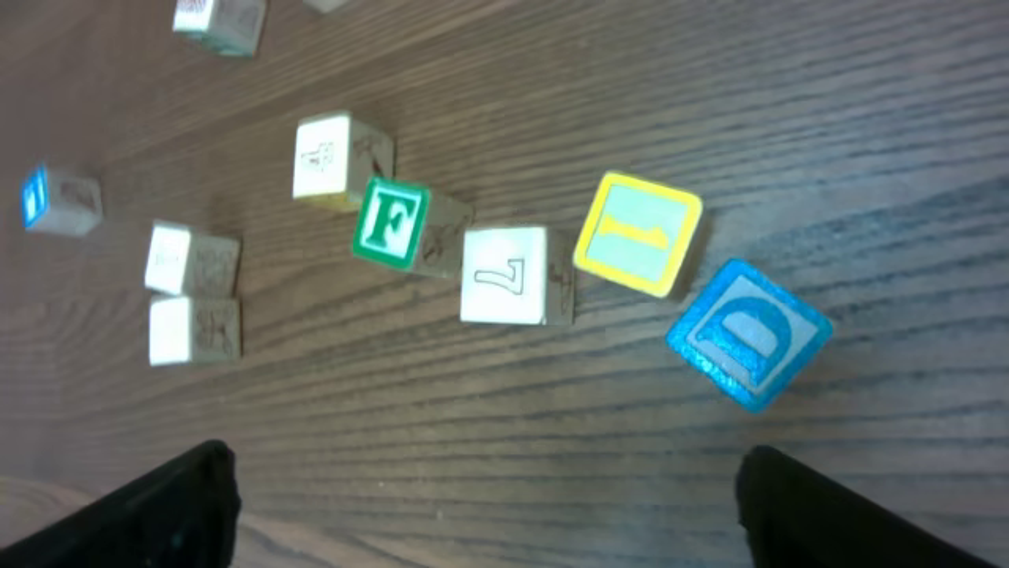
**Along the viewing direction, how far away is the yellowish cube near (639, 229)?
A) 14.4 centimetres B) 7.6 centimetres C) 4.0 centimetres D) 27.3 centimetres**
A)

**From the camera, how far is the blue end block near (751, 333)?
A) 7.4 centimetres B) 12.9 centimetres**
B)

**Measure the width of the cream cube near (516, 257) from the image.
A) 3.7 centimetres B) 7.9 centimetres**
A)

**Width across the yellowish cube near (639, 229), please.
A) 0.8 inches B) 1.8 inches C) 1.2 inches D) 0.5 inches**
C)

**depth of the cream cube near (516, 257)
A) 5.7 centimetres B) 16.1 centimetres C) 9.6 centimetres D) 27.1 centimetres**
B)

